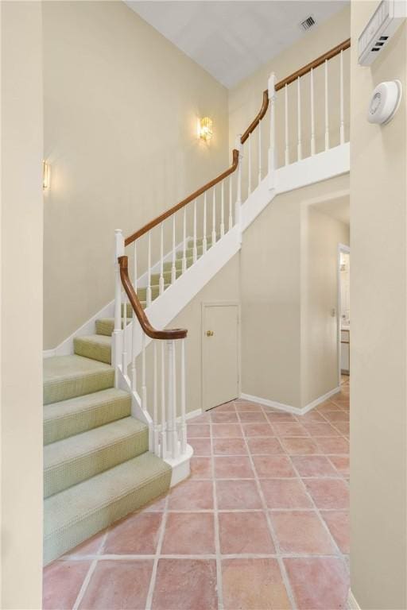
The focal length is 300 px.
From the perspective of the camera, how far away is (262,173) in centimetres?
440

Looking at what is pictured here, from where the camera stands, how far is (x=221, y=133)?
518cm

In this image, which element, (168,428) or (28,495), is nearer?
(28,495)

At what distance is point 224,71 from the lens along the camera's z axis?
485cm

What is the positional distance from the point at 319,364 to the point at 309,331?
495 mm

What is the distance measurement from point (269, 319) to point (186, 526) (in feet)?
7.66

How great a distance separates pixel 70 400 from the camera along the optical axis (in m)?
2.19

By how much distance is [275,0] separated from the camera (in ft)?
12.2

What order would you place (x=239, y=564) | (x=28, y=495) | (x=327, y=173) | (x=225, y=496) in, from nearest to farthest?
(x=28, y=495)
(x=239, y=564)
(x=225, y=496)
(x=327, y=173)

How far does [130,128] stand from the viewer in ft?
12.3

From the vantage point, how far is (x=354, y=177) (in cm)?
118

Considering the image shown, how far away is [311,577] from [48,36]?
477cm

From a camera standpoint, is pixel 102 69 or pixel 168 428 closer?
pixel 168 428

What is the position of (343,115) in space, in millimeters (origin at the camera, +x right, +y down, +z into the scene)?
(1374, -1867, 2914)

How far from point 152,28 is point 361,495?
5458 mm

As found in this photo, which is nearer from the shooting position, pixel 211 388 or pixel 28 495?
pixel 28 495

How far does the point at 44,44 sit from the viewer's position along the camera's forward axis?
297cm

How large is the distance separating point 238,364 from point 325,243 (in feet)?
6.13

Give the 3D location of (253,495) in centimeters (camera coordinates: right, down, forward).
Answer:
(34, 127, 197)

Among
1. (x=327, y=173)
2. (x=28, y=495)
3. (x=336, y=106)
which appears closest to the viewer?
(x=28, y=495)

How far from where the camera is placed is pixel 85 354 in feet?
9.63

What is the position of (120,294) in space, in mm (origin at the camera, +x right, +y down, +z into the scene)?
(-713, -92, 2541)

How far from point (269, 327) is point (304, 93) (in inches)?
136
